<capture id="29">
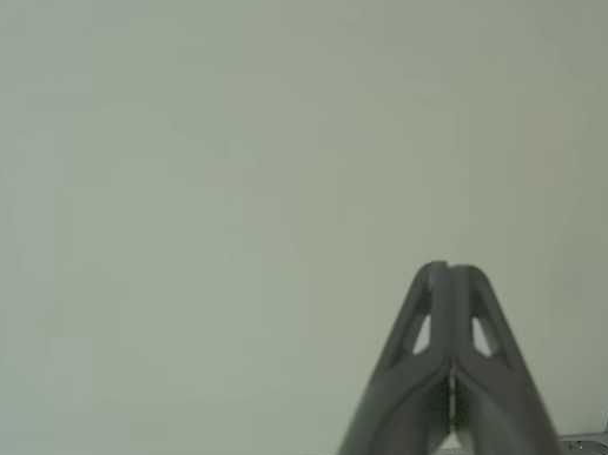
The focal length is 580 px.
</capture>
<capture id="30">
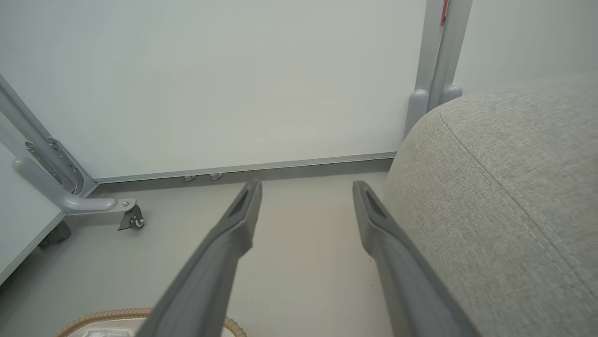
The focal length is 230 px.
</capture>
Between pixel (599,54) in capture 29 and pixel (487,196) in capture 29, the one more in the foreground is pixel (599,54) in capture 29.
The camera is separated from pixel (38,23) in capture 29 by 645 mm.
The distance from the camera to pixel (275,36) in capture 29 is 646 mm.
